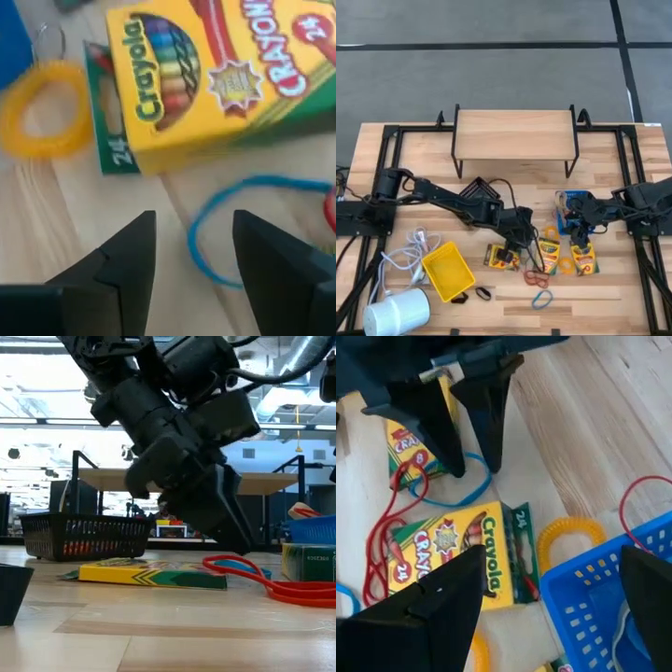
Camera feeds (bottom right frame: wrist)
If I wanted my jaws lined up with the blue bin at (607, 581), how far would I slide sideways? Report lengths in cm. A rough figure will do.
Right by 4 cm
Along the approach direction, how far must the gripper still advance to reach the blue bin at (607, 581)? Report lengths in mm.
Around 71 mm
